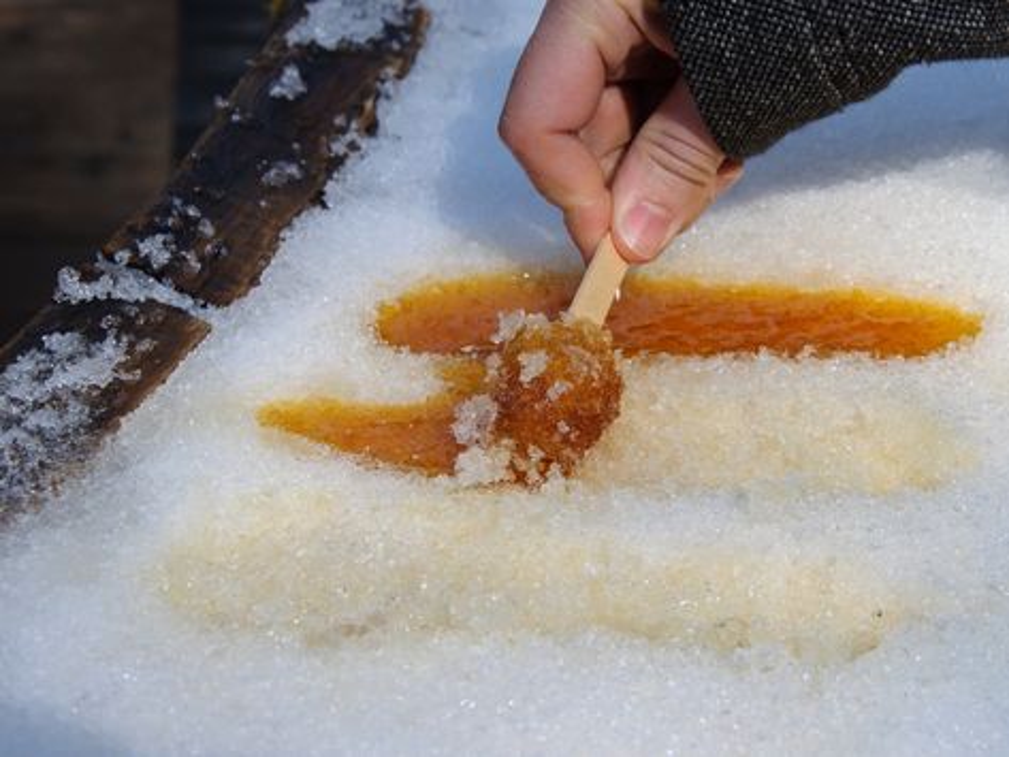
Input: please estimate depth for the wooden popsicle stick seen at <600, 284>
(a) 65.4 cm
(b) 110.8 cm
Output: a
